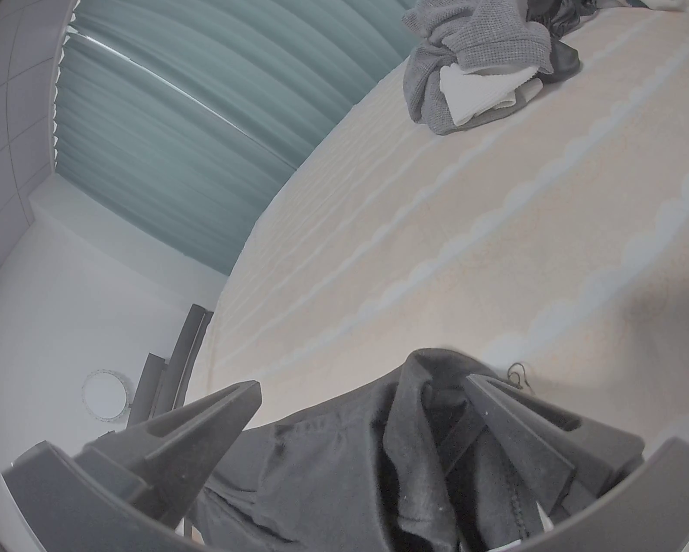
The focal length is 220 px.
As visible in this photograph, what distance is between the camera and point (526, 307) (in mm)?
94

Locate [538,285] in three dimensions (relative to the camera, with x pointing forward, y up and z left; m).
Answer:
(0.093, -0.005, -0.101)

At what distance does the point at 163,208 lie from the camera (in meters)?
1.72

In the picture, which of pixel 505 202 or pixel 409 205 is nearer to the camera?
pixel 505 202

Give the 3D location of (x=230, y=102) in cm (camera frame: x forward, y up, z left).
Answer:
(106.6, 104.8, 71.4)

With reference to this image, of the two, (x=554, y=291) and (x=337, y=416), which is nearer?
(x=554, y=291)

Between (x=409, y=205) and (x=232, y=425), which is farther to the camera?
(x=409, y=205)

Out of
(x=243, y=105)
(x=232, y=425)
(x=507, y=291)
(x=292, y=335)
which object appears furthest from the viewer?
(x=243, y=105)

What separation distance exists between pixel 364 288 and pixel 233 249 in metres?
2.26

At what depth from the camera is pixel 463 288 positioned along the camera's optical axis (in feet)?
0.42

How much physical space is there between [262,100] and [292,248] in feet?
4.02

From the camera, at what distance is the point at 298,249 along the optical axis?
41.9cm

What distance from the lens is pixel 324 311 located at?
0.24 meters

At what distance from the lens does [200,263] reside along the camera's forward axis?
2.35 meters

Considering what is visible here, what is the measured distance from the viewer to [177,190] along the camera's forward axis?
158.1 centimetres

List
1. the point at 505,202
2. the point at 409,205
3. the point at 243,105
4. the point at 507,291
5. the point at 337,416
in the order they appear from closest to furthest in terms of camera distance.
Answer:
1. the point at 507,291
2. the point at 505,202
3. the point at 337,416
4. the point at 409,205
5. the point at 243,105

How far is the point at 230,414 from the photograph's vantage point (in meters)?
0.07

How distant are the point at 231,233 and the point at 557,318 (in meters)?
2.25

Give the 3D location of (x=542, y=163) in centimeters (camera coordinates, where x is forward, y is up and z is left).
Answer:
(11.1, 7.8, -13.7)

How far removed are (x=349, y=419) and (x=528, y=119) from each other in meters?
0.28

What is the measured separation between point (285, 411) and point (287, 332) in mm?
104

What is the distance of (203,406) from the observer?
2.54 inches

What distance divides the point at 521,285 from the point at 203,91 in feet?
5.64
